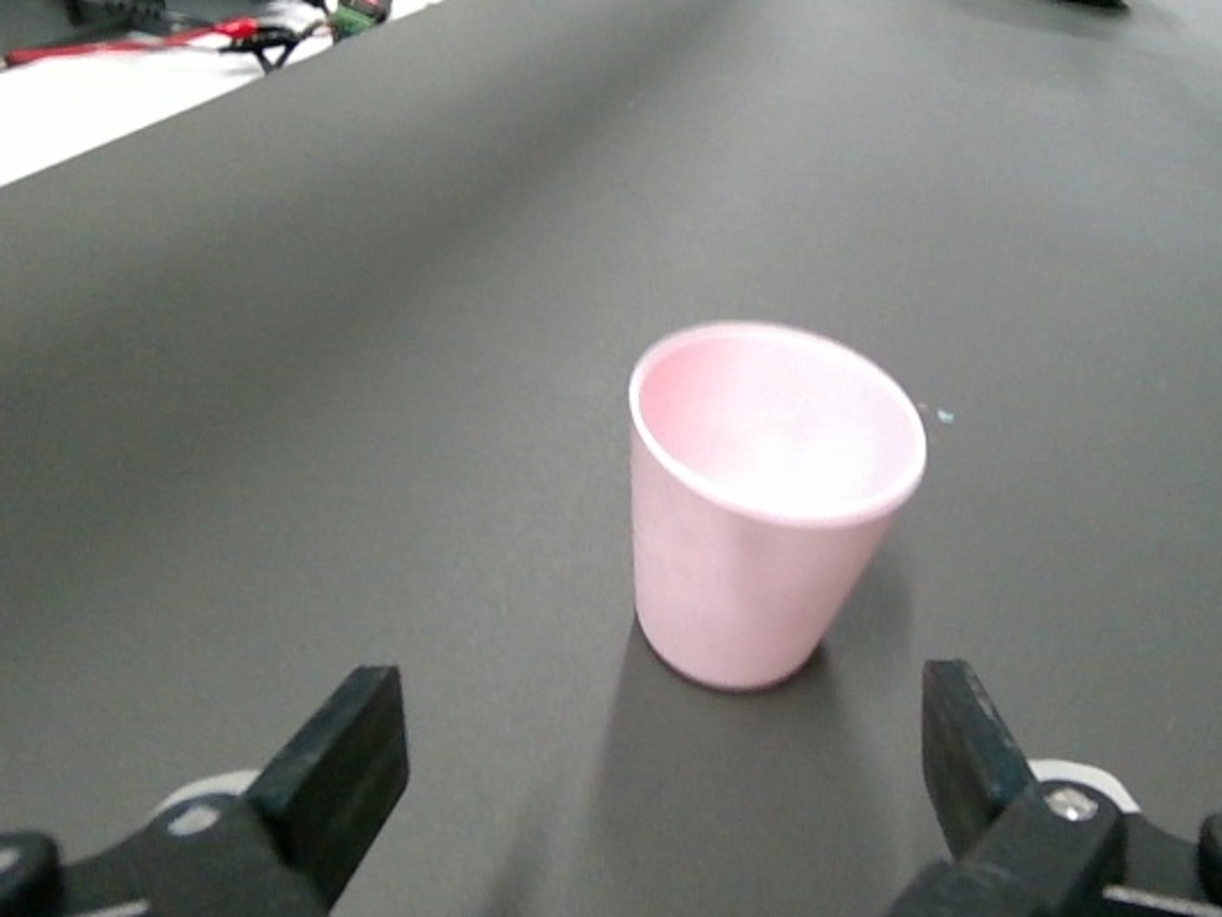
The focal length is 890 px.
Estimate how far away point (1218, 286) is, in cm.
52.0
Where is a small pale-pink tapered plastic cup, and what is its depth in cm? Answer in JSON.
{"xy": [775, 444], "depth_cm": 26.1}
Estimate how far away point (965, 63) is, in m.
0.831
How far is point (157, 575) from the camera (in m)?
0.249
